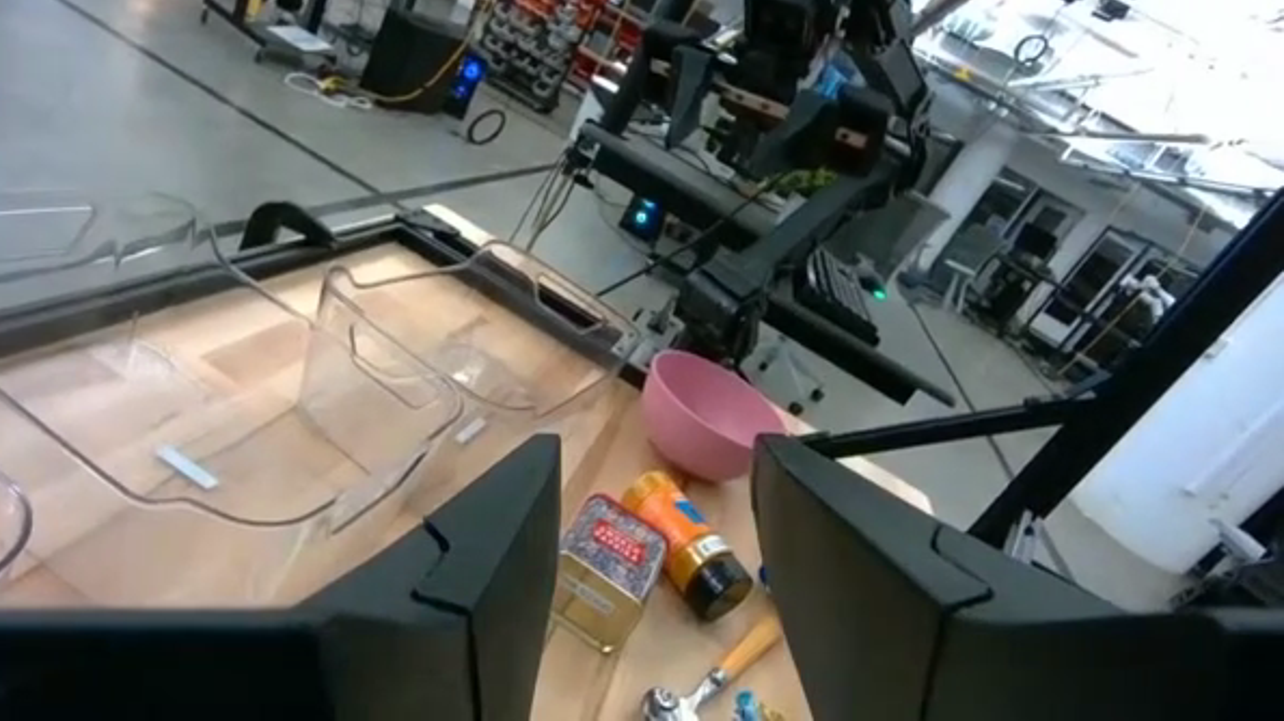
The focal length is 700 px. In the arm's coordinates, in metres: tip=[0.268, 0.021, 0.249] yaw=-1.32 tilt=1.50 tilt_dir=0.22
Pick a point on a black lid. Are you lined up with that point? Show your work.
Black lid: at (719, 581)
Going straight down, the gripper lands: below the picture
Error right in the picture ≈ 0.194 m
Error up in the picture ≈ 0.282 m
Picture right, in the arm's axes = (cos(yaw), sin(yaw)) = (cos(-1.32), sin(-1.32)) = (0.248, -0.969)
Picture up, in the arm's axes = (-sin(yaw), cos(yaw)) = (0.969, 0.248)
Move = error right * picture right + error up * picture up = 0.194 * (0.248, -0.969) + 0.282 * (0.969, 0.248) = (0.321, -0.118) m
Target = tip + move = (0.268, 0.021) + (0.321, -0.118) = (0.589, -0.097) m
Length of the move = sqrt(0.321^2 + (-0.118)^2) = 0.342 m
Lined up (within 0.02 m)? 0.342 >= 0.02, so no
